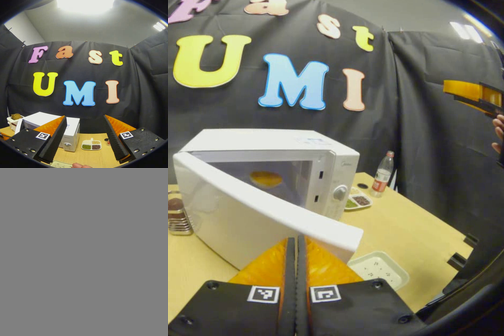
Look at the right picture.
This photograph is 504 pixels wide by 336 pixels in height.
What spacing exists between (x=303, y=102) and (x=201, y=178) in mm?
756

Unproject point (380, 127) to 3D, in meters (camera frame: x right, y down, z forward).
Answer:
(0.326, -0.316, 1.164)

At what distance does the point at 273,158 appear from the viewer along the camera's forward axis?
36.3 centimetres

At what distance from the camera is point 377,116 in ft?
3.732

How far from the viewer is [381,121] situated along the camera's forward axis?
1.163 m

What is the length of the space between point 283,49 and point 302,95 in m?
0.313

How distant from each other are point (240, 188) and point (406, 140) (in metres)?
1.145

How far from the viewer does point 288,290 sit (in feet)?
0.212

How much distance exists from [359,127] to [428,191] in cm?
68.4

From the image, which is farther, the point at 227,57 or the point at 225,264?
the point at 227,57

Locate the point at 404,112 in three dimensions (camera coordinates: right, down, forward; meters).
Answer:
(0.512, -0.440, 1.103)

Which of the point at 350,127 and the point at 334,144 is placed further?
the point at 350,127

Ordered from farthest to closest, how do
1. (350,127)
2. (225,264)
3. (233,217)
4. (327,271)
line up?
(350,127) > (225,264) > (233,217) > (327,271)

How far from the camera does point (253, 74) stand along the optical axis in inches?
23.87

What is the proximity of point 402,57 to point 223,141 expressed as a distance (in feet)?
4.821

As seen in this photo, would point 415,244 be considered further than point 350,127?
No

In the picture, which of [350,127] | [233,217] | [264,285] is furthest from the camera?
[350,127]

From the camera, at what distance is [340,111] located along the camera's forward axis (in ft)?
3.227

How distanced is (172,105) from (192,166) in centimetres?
54.8

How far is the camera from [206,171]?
0.198 metres

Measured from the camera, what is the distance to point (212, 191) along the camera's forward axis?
184 mm

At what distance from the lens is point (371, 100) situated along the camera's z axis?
109.5 centimetres

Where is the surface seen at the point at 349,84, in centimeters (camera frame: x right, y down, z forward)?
(11.1, -58.0, 95.7)
